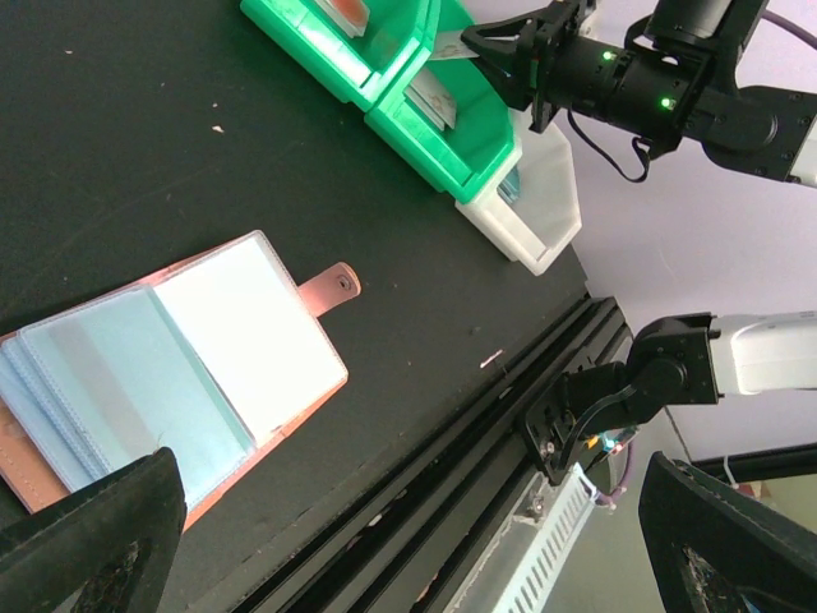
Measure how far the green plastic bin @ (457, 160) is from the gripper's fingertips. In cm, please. About 37.2 cm.
